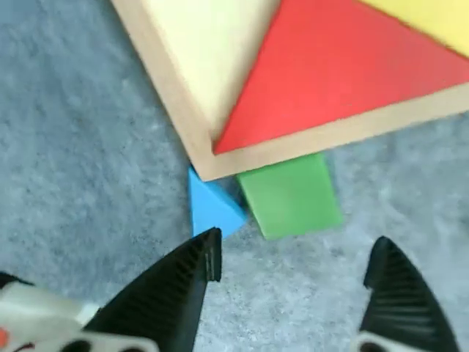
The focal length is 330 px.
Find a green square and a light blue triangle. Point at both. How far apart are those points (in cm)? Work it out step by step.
Green square: pixel (289, 195), depth: about 13.7 cm
Light blue triangle: pixel (208, 205), depth: about 14.5 cm
Gap across the image: about 3.5 cm
Depth gap = 14.5 - 13.7 = 0.8 cm
Distance = sqrt(gap across the image^2 + depth gap^2) = sqrt(3.5^2 + 0.8^2) = 3.6 cm
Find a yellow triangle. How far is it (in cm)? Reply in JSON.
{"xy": [432, 18], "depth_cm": 10.2}
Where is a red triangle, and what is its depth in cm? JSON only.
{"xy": [344, 66], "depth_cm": 11.1}
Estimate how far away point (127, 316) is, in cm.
8.2
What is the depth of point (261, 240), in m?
0.161
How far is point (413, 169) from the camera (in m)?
0.135
